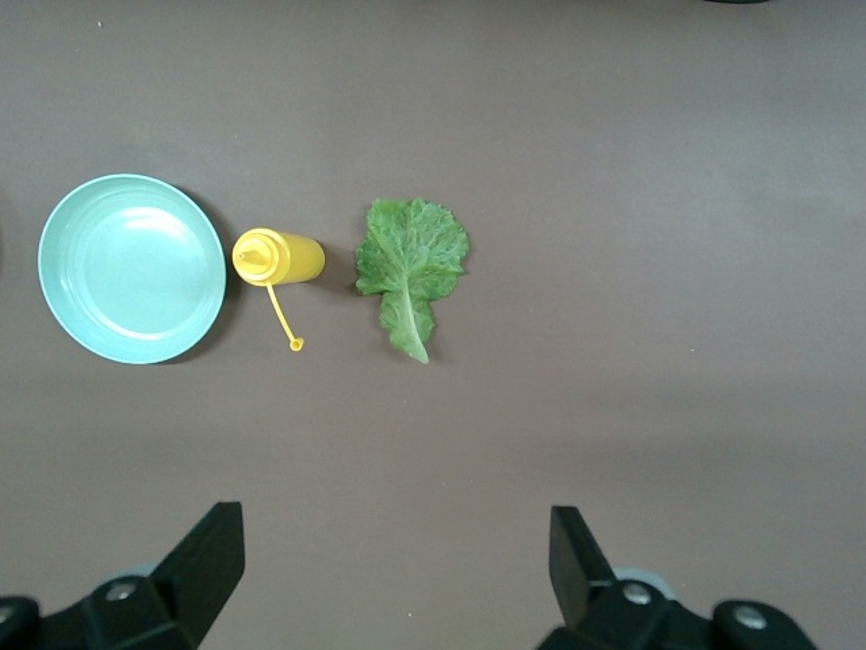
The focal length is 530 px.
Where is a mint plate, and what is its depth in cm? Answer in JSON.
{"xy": [133, 267], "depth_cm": 56.6}
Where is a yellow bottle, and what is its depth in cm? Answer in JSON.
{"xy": [278, 256], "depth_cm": 42.2}
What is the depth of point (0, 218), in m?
0.57
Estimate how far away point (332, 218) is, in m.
0.56
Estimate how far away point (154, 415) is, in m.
0.59
